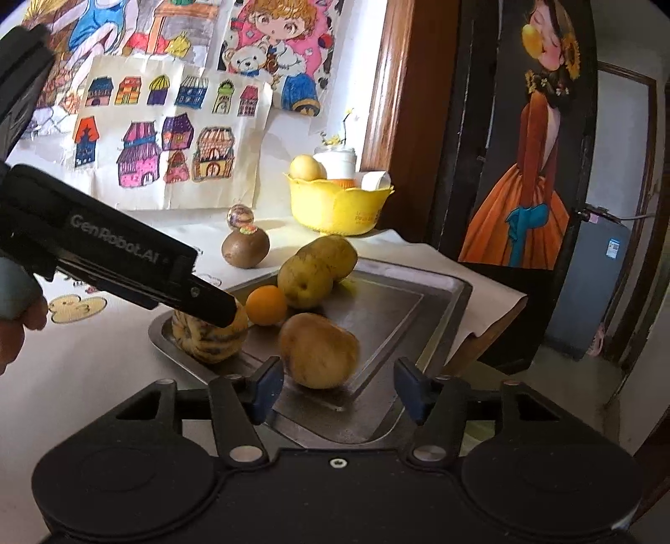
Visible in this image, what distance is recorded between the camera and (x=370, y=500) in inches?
1.70

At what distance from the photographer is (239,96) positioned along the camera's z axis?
472 millimetres

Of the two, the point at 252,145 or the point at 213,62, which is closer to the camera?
the point at 213,62

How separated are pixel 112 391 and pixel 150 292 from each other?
0.364 ft

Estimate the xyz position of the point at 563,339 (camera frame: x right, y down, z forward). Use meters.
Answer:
(1.316, 0.296, 1.470)

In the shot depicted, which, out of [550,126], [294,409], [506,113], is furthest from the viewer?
[550,126]

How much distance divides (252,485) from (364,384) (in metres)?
0.158

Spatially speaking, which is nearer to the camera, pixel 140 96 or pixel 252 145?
pixel 140 96

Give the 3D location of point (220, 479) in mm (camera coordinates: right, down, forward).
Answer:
(-21, 35, 46)

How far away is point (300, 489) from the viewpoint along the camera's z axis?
0.046 m

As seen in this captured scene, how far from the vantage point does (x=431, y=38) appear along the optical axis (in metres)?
0.541

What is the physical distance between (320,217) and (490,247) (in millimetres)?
632

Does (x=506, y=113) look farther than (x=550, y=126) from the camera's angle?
No

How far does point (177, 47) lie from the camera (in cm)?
35.2

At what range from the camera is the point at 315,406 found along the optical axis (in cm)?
17.4

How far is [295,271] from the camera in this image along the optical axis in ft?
0.892

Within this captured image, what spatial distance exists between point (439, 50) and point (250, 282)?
718 mm

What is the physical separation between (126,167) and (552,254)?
1.375 meters

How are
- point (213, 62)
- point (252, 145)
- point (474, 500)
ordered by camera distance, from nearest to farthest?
point (474, 500), point (213, 62), point (252, 145)

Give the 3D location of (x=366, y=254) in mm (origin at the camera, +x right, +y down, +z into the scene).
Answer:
(44, -54, 492)

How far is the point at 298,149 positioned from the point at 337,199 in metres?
0.197

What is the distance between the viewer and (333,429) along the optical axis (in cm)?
15.8

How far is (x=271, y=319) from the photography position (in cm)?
24.5
